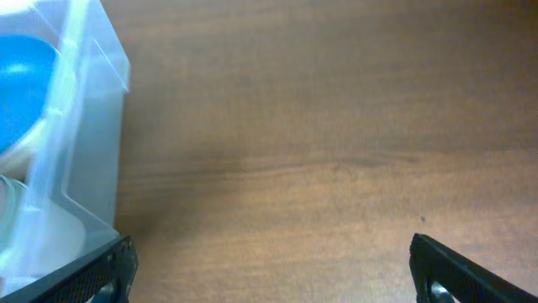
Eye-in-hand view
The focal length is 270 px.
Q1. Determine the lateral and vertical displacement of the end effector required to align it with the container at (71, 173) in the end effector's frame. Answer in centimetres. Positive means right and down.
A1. (-17.1, 4.5)

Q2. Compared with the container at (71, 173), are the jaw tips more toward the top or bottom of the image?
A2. bottom

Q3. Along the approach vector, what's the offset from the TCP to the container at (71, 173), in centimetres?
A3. 13.4

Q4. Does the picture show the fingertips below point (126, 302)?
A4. no

